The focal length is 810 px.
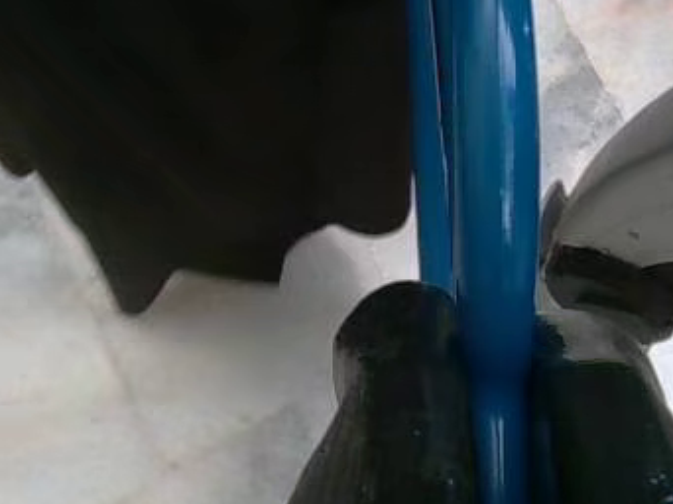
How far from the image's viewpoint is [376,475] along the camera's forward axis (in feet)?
0.207

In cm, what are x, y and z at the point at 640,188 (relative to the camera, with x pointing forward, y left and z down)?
(33.0, -12.9, -2.7)

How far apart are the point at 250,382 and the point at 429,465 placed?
0.770 meters

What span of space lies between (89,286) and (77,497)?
8.04 inches

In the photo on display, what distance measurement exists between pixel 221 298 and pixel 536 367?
0.775 metres

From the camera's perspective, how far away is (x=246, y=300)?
0.840m

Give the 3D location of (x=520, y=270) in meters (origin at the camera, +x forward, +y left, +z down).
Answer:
(0.077, -0.018, 0.002)

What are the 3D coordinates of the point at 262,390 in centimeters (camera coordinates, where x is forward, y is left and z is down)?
(81.7, 7.3, 14.0)

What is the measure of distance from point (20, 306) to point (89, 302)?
0.217 ft

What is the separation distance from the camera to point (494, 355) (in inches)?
3.05

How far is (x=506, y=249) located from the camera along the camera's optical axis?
0.076m

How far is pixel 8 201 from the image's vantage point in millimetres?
857

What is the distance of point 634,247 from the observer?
361mm

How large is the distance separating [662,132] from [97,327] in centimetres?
64.5

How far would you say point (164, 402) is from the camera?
81.0cm

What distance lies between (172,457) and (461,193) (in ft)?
2.510

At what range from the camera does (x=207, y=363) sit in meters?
0.822

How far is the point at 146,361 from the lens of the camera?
820mm
